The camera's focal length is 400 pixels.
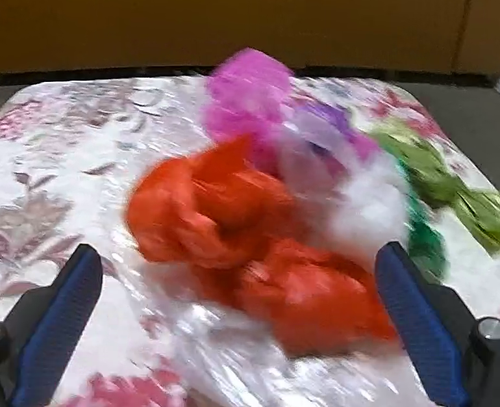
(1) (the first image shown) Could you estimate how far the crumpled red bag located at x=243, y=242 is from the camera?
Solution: The picture puts the crumpled red bag located at x=243, y=242 at a depth of 196 mm.
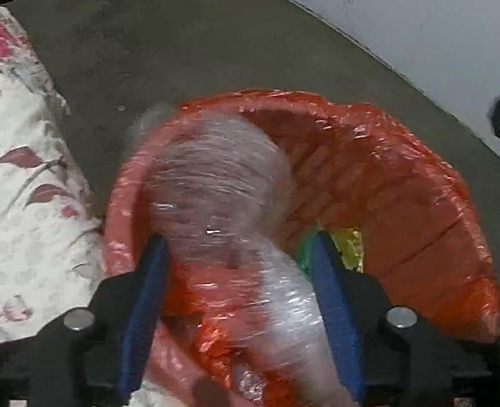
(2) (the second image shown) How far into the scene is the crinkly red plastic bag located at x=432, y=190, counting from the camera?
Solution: The crinkly red plastic bag located at x=432, y=190 sits 320 mm from the camera.
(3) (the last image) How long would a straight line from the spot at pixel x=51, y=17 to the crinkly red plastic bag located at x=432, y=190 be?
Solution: Measured point to point, the spot at pixel x=51, y=17 and the crinkly red plastic bag located at x=432, y=190 are 1471 mm apart.
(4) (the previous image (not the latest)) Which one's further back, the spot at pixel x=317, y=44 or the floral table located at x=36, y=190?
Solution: Of the two, the spot at pixel x=317, y=44 and the floral table located at x=36, y=190, the farther is the spot at pixel x=317, y=44.
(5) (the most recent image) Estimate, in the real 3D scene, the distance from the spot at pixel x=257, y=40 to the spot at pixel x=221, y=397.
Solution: The real-world distance between the spot at pixel x=257, y=40 and the spot at pixel x=221, y=397 is approximately 1410 mm.
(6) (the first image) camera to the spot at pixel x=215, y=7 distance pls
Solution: The scene depth at the spot at pixel x=215, y=7 is 1486 mm.
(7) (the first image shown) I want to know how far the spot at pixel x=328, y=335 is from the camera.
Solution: The spot at pixel x=328, y=335 has a depth from the camera of 199 mm.
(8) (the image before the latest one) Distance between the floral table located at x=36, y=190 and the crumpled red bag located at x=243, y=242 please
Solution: In the real scene, the floral table located at x=36, y=190 and the crumpled red bag located at x=243, y=242 are separated by 223 mm, point to point.
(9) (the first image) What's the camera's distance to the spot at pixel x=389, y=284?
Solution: Relative to the camera, the spot at pixel x=389, y=284 sits at a depth of 107 mm.
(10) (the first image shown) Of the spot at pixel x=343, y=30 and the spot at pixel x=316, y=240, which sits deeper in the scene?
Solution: Measured from the camera, the farther of the spot at pixel x=343, y=30 and the spot at pixel x=316, y=240 is the spot at pixel x=343, y=30.
